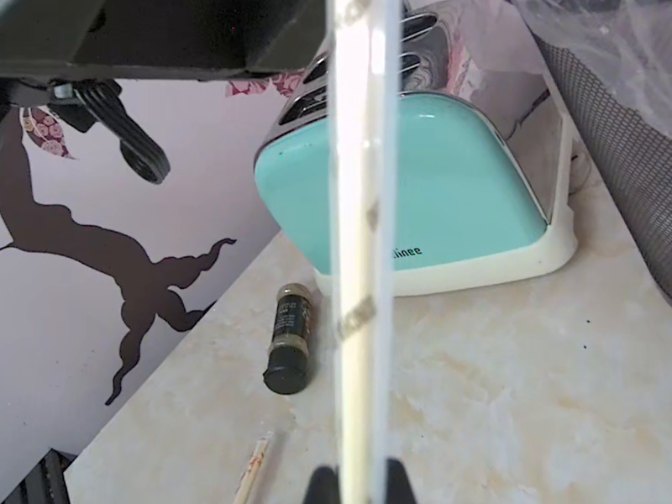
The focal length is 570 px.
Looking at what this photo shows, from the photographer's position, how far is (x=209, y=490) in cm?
56.9

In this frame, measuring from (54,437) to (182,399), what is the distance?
21.2 cm

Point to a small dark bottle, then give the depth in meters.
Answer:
(291, 336), 0.585 meters

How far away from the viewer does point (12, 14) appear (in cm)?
10.3

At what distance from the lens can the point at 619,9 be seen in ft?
0.685

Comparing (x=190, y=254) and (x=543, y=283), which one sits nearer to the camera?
(x=543, y=283)

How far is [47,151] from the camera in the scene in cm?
66.7

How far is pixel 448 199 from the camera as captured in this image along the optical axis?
1.488 ft

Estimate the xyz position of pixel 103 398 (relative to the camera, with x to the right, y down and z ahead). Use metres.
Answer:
(-0.303, 0.173, 0.786)

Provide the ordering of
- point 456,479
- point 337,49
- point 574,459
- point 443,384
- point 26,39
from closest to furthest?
point 337,49
point 26,39
point 574,459
point 456,479
point 443,384

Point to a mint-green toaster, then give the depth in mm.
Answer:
(467, 206), 453 mm

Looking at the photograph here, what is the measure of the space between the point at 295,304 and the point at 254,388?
92 mm

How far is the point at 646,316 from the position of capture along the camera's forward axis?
0.420 meters

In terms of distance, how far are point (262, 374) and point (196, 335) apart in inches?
6.09

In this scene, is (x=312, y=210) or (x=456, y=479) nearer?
(x=456, y=479)

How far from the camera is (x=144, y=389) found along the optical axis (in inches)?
28.93

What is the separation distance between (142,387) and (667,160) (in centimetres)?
64.9

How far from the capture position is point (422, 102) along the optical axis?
407 millimetres

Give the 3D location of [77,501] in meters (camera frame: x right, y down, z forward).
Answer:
(-0.280, 0.249, 0.668)
